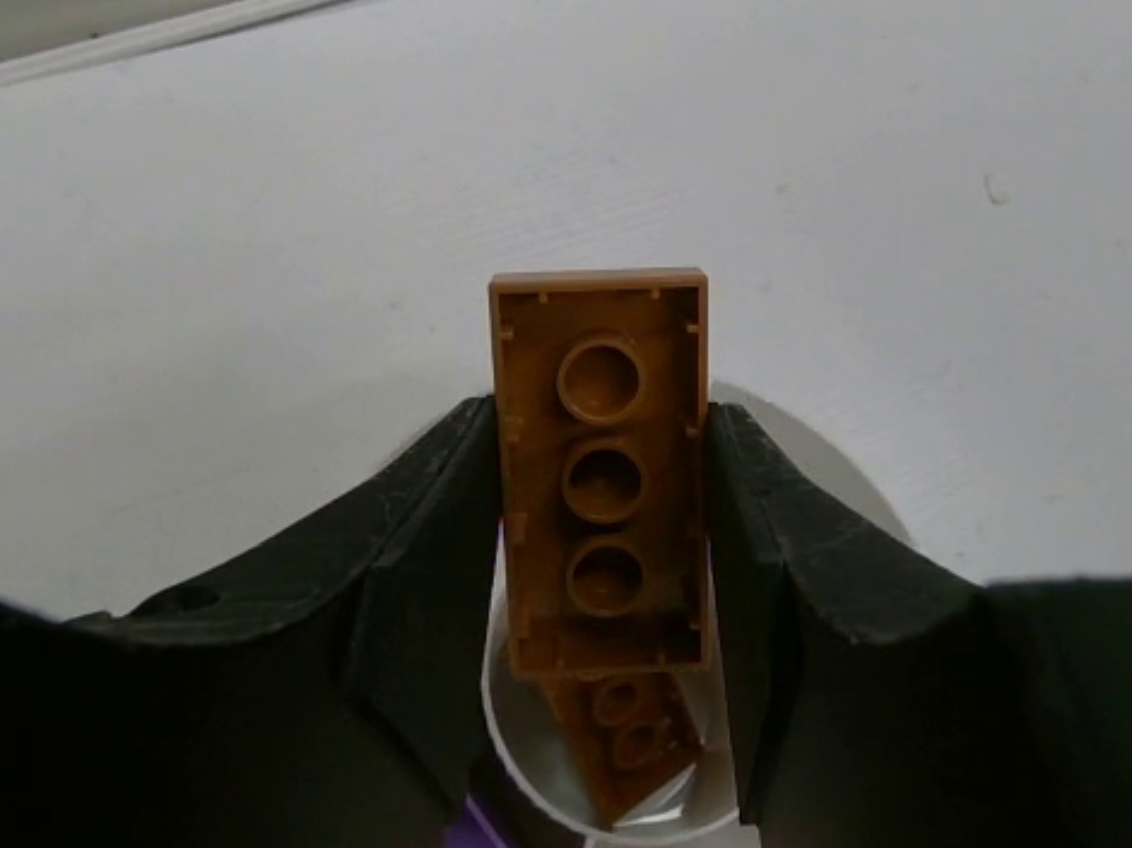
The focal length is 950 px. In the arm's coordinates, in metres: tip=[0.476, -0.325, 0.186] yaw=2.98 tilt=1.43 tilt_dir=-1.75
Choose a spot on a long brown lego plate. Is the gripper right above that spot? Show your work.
Long brown lego plate: pixel (600, 526)
Where the gripper would land: (601, 421)
Error right in the image ≈ 0.000 m
Error up in the image ≈ -0.015 m
Image right, in the arm's axes = (cos(yaw), sin(yaw)) = (cos(2.98), sin(2.98)) = (-0.987, 0.161)
Image up, in the arm's axes = (-sin(yaw), cos(yaw)) = (-0.161, -0.987)
Move = error right * image right + error up * image up = 0.000 * (-0.987, 0.161) + (-0.015) * (-0.161, -0.987) = (0.002, 0.015) m
New position = tip + move = (0.476, -0.325) + (0.002, 0.015) = (0.478, -0.310) m
Length of the move = sqrt(0.002^2 + 0.015^2) = 0.015 m
Lined up (within 0.02 m)? 0.015 < 0.02, so yes
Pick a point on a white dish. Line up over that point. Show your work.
White dish: pixel (533, 743)
Where the gripper would land: (601, 421)
Error right in the image ≈ -0.007 m
Error up in the image ≈ -0.041 m
Image right, in the arm's axes = (cos(yaw), sin(yaw)) = (cos(2.98), sin(2.98)) = (-0.987, 0.161)
Image up, in the arm's axes = (-sin(yaw), cos(yaw)) = (-0.161, -0.987)
Move = error right * image right + error up * image up = -0.007 * (-0.987, 0.161) + (-0.041) * (-0.161, -0.987) = (0.014, 0.039) m
New position = tip + move = (0.476, -0.325) + (0.014, 0.039) = (0.490, -0.286) m
Length of the move = sqrt(0.014^2 + 0.039^2) = 0.041 m
Already lined up (within 0.02 m)? 0.041 >= 0.02, so no
